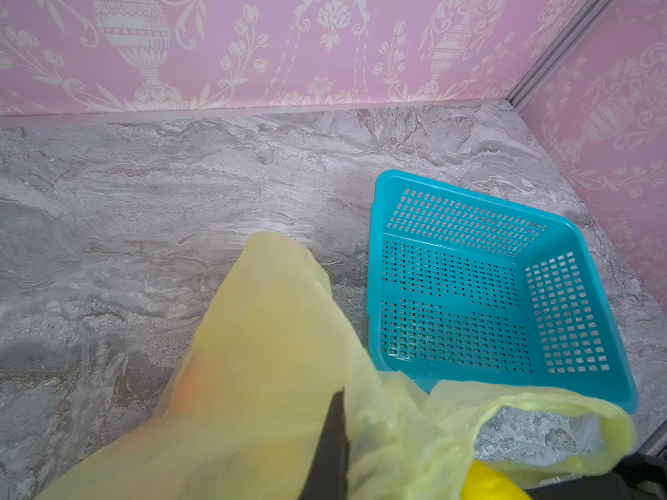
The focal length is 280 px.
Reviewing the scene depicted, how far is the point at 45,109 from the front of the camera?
17.28 inches

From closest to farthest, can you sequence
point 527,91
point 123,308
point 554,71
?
point 123,308 < point 554,71 < point 527,91

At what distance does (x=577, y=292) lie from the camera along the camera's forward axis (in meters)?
0.404

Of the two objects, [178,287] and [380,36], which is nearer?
[178,287]

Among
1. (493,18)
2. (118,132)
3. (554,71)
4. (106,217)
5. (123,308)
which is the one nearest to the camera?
(123,308)

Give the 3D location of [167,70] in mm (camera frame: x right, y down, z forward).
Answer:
(-255, -259, 444)

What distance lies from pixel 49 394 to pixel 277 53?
512 millimetres

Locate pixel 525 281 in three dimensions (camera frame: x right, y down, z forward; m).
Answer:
(0.345, 0.053, 0.487)

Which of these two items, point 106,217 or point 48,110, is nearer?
point 106,217

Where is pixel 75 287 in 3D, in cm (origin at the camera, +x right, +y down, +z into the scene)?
(-29.8, 4.0, 34.4)

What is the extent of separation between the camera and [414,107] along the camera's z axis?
2.085 ft

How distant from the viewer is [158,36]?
402 mm

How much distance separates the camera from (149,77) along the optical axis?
0.444 m

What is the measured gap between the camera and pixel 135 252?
1.227ft

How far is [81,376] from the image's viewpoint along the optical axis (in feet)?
1.025

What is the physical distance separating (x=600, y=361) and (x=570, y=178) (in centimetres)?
53.7

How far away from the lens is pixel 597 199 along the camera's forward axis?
65.9 cm

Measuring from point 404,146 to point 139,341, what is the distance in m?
0.531

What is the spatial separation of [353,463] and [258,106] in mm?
586

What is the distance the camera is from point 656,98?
0.534 metres

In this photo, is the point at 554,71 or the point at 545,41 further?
the point at 554,71

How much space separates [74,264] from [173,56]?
305mm

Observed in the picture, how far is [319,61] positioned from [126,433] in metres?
0.564
